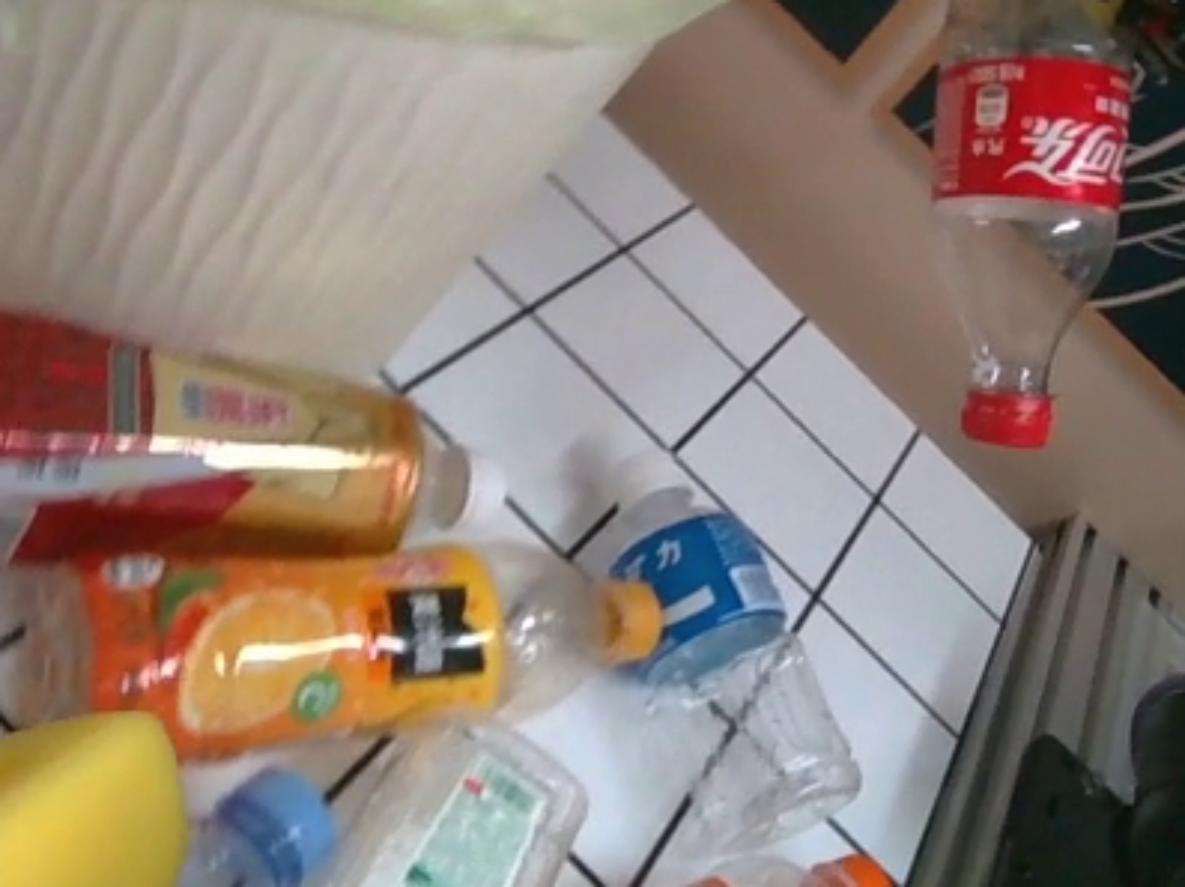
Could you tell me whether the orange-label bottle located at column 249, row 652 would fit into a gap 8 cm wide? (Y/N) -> Y
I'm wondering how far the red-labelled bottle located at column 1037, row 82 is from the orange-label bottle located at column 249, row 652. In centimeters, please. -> Estimated: 28.7 cm.
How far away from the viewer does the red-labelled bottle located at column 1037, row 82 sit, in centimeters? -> I'd say 37.0 cm.
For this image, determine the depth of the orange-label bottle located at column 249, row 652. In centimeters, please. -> Roughly 32.6 cm.
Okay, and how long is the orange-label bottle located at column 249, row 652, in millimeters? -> That's around 129 mm.
